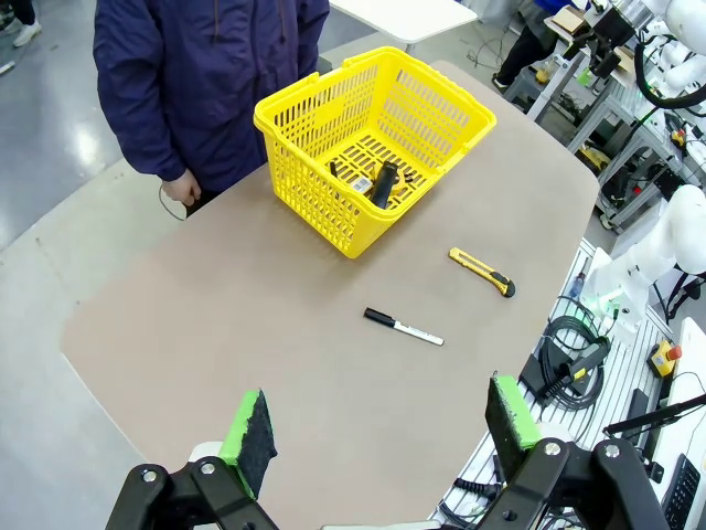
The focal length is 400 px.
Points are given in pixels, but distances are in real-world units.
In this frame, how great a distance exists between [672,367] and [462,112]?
0.901 meters

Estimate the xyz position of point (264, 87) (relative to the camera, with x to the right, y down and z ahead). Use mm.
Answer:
(-177, -373, 759)

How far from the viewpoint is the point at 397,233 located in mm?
712

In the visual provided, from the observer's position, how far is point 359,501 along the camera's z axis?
48.9cm

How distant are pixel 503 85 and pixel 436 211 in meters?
2.445

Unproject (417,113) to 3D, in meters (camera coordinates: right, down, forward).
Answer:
(0.130, -0.297, 0.721)

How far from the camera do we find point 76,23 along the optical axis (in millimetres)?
2168

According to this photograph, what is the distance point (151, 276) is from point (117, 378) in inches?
6.57

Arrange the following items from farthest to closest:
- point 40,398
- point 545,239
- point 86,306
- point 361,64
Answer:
point 40,398
point 545,239
point 361,64
point 86,306

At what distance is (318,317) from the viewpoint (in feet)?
1.984

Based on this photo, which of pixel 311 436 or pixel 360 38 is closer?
pixel 311 436

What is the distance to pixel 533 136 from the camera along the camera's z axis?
0.978m

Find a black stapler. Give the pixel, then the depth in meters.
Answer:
(385, 183), 0.668 meters

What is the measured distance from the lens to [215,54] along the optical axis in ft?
1.984

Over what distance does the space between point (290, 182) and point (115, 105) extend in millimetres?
364

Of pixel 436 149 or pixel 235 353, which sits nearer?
pixel 235 353

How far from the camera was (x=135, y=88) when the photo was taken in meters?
0.580

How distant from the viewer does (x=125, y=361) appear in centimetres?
50.4
